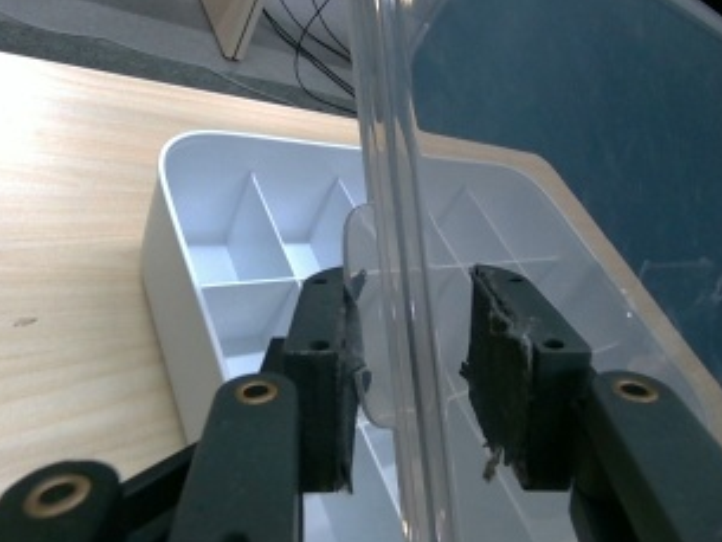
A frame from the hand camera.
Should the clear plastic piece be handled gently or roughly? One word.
Gently
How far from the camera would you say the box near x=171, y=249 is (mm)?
As far as I can tell, the box near x=171, y=249 is 224 mm from the camera.
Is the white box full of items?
No, it looks empty.
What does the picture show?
A black two-fingered gripper is at a clear plastic lid over a white compartment box on a light wooden table.
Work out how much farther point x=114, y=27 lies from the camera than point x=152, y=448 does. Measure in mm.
The distance from the camera to point x=114, y=27 exceeds that to point x=152, y=448 by 1255 mm.
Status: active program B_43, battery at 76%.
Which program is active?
Program B_43
